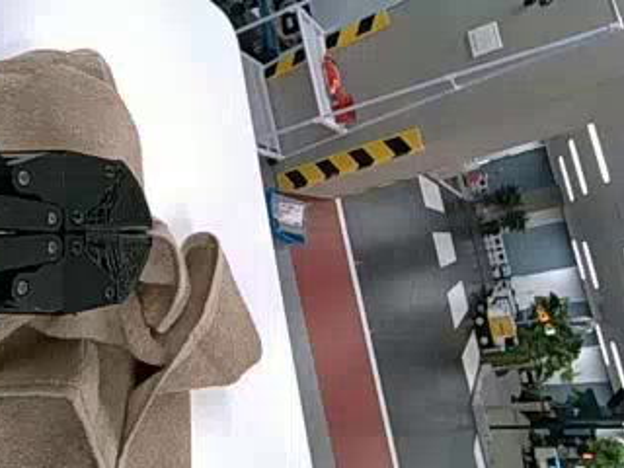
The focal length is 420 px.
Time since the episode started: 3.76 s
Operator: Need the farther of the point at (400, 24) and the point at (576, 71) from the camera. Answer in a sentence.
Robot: That would be the point at (400, 24).
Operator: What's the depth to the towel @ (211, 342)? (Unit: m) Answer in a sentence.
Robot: It's 0.29 meters away.
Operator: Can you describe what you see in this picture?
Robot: A black gripper is over a brown cloth on a white table, with a large indoor space behind it that has a red floor strip, yellow-and-black striped markings, white railings and green plants.
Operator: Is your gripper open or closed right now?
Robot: Closed, or nearly so
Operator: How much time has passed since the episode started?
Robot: 3.76 seconds have passed since the episode started.
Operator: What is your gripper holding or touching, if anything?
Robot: A brown cloth
